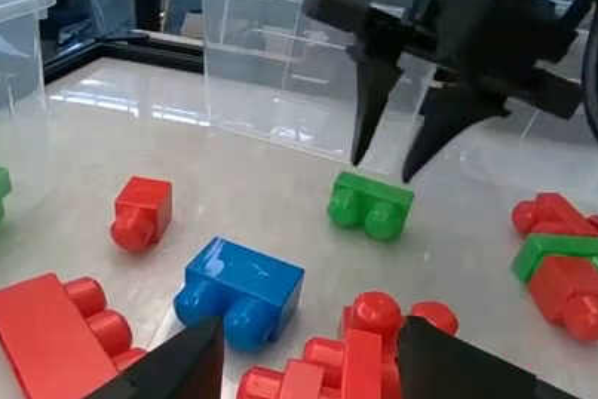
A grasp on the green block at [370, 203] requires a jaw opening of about 4 centimeters.
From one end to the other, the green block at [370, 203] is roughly 6 centimeters.
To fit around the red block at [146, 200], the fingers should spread 4 centimeters.
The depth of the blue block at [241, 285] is 28 centimeters.
